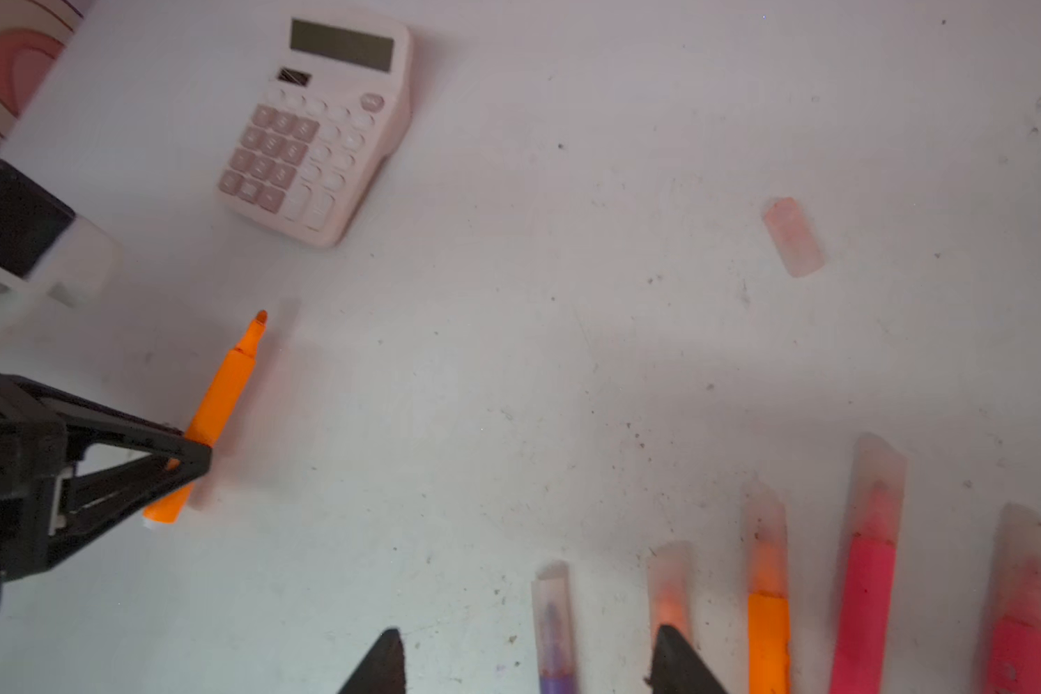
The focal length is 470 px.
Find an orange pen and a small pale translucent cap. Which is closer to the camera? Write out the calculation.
Orange pen: at (237, 365), depth: about 26.4 cm
Small pale translucent cap: at (1032, 554), depth: about 17.5 cm
Depths: 17.5 < 26.4
Closer to the camera: small pale translucent cap
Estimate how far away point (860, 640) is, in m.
0.18
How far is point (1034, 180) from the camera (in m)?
0.23
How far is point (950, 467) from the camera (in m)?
0.20
